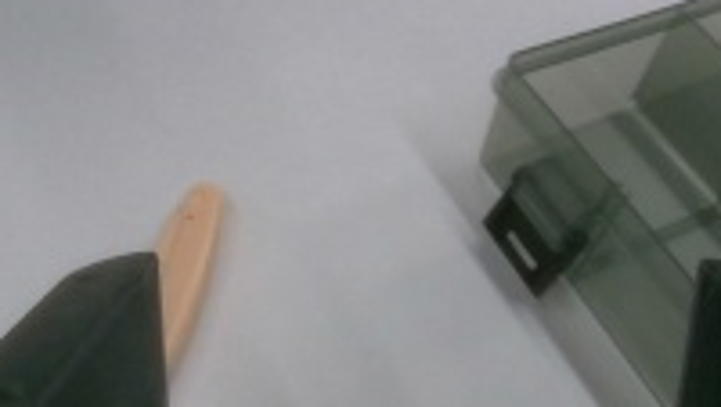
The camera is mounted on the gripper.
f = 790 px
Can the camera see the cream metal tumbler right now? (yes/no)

No.

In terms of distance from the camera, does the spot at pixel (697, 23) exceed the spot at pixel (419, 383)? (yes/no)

Yes.

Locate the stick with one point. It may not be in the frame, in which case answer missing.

(189, 250)

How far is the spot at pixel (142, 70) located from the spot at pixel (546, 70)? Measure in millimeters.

125 mm.

